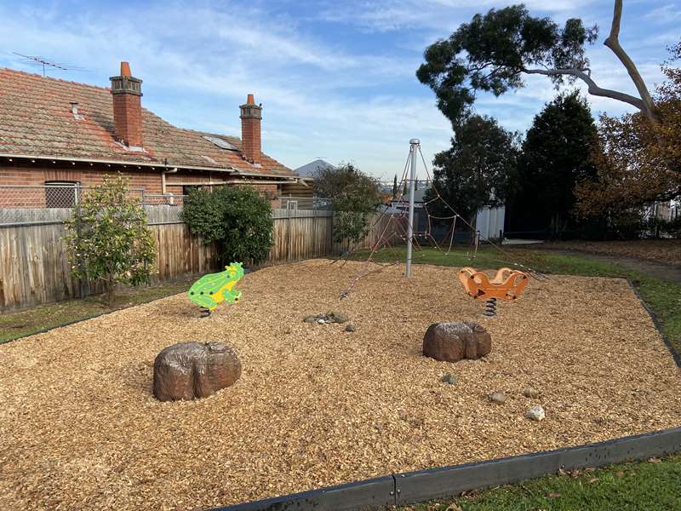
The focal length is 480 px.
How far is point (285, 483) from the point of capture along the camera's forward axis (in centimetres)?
330

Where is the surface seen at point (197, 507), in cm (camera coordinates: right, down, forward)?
(-93, 163, 308)

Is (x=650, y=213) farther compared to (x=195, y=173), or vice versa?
(x=650, y=213)

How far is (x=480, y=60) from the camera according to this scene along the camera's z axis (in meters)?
20.3

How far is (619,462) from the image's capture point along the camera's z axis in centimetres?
361

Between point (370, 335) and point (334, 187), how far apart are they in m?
22.6

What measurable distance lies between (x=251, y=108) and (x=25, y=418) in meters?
16.8

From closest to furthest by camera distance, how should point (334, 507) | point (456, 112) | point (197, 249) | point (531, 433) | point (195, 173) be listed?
point (334, 507) < point (531, 433) < point (197, 249) < point (195, 173) < point (456, 112)

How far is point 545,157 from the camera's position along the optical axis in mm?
22984

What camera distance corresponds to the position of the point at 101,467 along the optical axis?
352 cm

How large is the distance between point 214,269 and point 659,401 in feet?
33.9

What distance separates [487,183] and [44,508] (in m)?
19.3

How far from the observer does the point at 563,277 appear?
39.5 ft

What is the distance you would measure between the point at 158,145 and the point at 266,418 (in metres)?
13.3

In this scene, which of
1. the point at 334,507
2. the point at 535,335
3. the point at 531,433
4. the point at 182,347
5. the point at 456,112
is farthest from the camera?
the point at 456,112

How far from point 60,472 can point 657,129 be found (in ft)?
57.9

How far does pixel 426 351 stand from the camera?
19.2ft

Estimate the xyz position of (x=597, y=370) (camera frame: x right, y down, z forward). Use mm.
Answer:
(2973, 1326, 5504)

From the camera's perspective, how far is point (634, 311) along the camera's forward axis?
27.8ft

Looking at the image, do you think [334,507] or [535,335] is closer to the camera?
[334,507]

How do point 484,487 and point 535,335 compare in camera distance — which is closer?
point 484,487

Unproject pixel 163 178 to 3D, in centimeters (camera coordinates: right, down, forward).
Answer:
(-542, -235, 1452)

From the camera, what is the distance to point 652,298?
9.63 metres
